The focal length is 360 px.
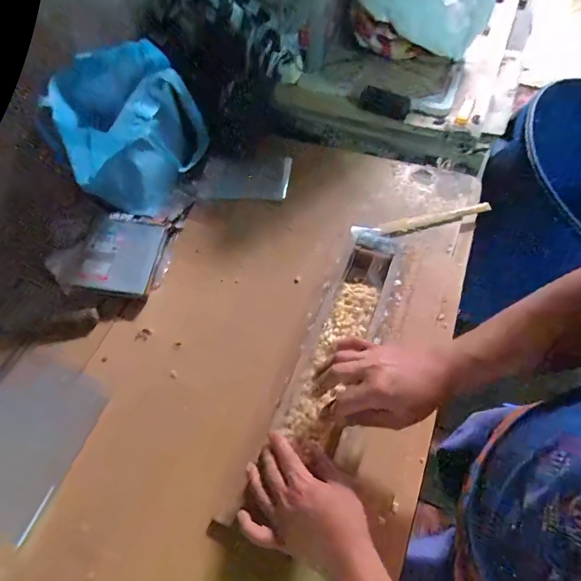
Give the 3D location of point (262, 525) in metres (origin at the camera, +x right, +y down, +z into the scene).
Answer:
(-0.030, 0.254, 0.393)

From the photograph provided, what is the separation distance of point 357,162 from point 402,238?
20.4 cm

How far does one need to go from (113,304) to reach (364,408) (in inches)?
18.46

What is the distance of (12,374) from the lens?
1.962ft

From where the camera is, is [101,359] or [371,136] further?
[371,136]

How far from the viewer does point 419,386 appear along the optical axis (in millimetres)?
396

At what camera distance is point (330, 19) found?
2.627 ft

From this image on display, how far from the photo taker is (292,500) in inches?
14.82

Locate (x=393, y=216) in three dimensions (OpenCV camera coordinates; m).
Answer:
(0.201, -0.145, 0.708)

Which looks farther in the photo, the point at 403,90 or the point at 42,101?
the point at 403,90

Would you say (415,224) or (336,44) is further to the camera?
(336,44)

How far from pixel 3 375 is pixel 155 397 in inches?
9.59

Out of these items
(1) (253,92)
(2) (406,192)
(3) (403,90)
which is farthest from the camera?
(3) (403,90)

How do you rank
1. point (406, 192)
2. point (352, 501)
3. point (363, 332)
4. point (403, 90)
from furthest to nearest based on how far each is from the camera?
point (403, 90) → point (406, 192) → point (363, 332) → point (352, 501)

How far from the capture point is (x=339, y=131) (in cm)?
82.1

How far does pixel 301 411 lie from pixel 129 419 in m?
0.318

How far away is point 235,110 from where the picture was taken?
0.771 m

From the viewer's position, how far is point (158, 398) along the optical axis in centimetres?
63.6

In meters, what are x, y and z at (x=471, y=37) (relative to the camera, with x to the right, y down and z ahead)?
(0.484, -0.675, 0.968)

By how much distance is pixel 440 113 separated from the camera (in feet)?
2.545

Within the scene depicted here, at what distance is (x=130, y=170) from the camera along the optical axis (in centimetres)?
67.5

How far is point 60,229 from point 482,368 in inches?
27.62

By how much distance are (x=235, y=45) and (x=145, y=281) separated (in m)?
0.501
